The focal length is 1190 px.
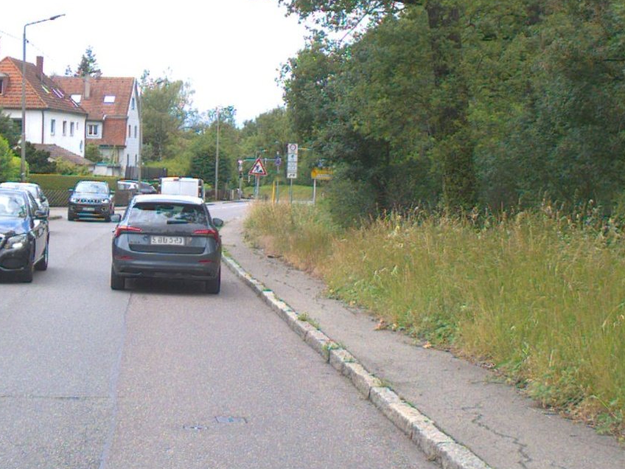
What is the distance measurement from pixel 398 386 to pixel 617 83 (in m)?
13.4

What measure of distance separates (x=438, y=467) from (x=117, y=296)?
34.7 ft

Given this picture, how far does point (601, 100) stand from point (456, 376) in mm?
11698

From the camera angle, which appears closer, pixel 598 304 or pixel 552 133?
pixel 598 304

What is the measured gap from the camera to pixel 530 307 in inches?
420

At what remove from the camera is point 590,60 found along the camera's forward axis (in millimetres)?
18931

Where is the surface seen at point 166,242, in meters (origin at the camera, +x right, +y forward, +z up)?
(-2.15, 17.43, -0.12)

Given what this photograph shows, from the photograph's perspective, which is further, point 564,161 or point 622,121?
point 564,161

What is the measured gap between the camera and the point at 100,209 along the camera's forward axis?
49073 millimetres

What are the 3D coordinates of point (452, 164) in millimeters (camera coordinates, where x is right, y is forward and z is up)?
(3265, 28619, 1570)

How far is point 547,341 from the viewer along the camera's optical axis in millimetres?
10032

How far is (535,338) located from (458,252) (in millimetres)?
4369

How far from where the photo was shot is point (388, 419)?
8552 millimetres

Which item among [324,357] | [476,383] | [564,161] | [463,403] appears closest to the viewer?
[463,403]

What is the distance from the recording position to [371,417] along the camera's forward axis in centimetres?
866

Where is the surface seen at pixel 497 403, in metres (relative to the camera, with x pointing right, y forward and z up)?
(1.34, 9.02, -1.18)

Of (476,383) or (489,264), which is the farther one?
(489,264)

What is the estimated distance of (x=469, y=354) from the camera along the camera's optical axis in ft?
38.0

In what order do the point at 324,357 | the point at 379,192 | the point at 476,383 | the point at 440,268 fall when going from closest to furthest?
the point at 476,383 → the point at 324,357 → the point at 440,268 → the point at 379,192

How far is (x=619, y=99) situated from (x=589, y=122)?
68 cm

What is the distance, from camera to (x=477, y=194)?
28.6 m

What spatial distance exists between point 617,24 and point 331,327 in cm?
775

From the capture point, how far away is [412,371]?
1035 centimetres
